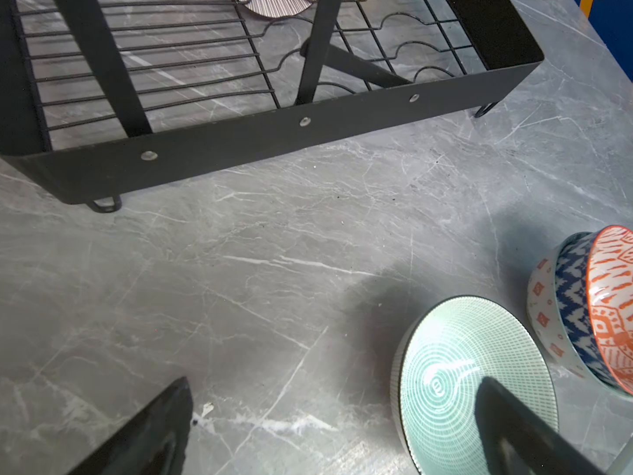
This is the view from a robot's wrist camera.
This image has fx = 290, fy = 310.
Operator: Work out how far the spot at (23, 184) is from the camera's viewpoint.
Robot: That's 20.4cm.
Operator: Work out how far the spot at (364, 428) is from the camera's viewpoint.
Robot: That's 21.0cm.
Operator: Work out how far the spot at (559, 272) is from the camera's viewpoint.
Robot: That's 21.4cm.
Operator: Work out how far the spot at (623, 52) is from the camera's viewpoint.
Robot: That's 47.7cm.
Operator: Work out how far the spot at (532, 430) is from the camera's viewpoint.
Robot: That's 7.2cm.
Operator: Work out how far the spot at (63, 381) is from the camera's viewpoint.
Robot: That's 18.2cm.
